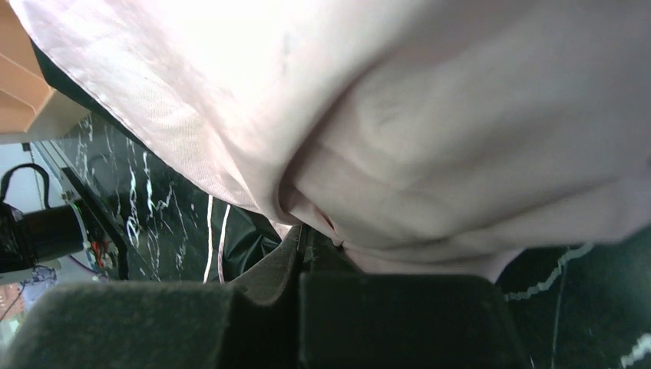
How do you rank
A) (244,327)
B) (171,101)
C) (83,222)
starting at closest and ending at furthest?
(244,327)
(171,101)
(83,222)

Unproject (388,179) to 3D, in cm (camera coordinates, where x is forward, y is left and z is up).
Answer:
(10.6, -2.0, 0.3)

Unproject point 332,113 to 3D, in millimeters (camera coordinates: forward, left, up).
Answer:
(110, -2, 24)

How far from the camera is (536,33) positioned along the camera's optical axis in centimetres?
7.8

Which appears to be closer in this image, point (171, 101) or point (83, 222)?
point (171, 101)

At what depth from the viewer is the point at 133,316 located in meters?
0.03

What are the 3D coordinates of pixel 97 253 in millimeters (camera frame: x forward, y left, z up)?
(416, 289, -82)

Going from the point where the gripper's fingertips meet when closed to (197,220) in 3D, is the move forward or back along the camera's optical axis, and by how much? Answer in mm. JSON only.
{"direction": "forward", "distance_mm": 83}

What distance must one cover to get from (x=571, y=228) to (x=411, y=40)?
0.214ft

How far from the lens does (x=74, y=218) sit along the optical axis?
400mm

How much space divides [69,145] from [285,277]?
46.4 cm

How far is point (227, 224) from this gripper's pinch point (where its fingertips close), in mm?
75

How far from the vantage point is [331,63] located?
98mm

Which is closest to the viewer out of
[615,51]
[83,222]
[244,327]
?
[244,327]

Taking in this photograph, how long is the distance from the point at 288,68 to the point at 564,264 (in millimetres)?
101

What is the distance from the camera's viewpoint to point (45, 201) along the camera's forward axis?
54.8 centimetres

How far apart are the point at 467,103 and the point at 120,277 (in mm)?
422

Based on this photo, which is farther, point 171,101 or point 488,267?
point 171,101

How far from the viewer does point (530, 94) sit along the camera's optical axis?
0.266ft

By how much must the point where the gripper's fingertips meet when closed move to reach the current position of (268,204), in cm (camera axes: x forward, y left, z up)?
(-1.6, 1.5, 1.1)

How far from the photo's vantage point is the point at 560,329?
0.321 ft

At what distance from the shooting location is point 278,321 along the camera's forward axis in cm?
5.1

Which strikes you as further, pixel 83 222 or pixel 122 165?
pixel 83 222

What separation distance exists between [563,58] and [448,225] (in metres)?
0.05

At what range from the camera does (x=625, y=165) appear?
0.08 meters

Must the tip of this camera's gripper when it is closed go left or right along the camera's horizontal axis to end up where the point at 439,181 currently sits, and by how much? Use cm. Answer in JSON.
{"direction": "right", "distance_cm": 4.1}

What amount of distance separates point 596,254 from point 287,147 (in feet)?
0.32
